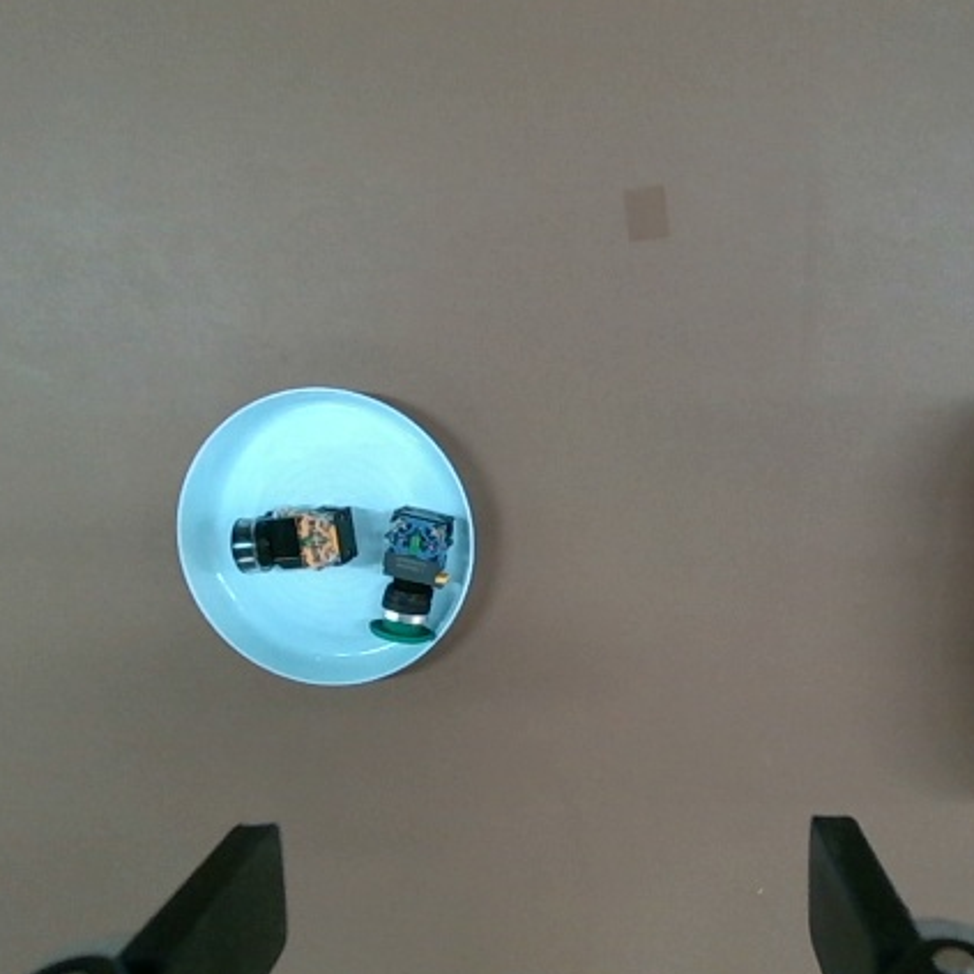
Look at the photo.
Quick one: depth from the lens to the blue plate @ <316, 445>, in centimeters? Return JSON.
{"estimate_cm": 55.1}
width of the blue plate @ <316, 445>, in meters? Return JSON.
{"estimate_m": 0.184}
